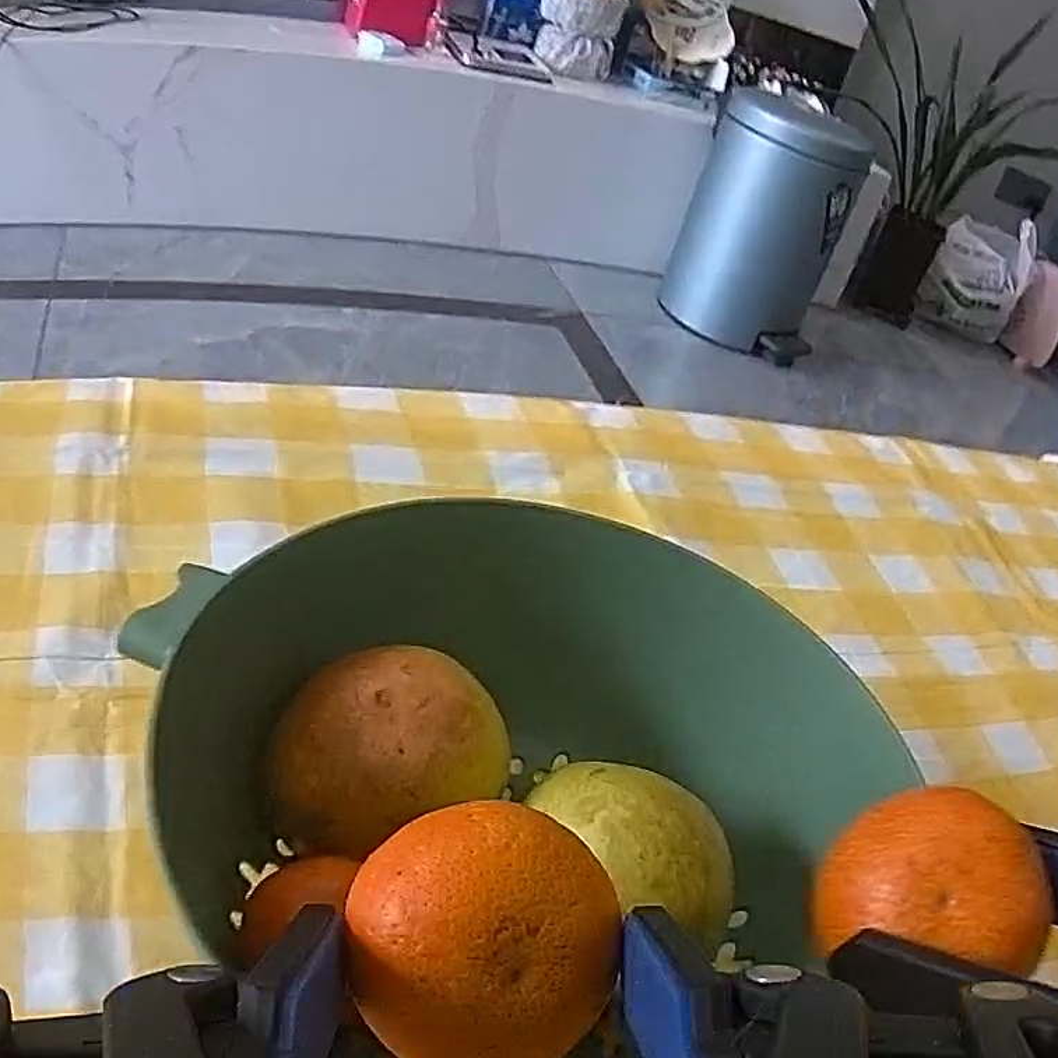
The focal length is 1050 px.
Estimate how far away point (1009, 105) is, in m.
1.684
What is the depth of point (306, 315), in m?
1.344
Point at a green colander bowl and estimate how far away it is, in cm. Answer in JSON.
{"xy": [672, 645], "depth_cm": 31.7}
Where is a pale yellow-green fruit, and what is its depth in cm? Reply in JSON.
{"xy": [647, 830], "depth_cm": 25.2}
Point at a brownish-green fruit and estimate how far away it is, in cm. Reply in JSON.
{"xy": [386, 749], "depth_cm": 25.9}
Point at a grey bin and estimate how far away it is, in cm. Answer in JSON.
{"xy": [759, 215], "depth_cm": 144.4}
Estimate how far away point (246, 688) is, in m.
0.260
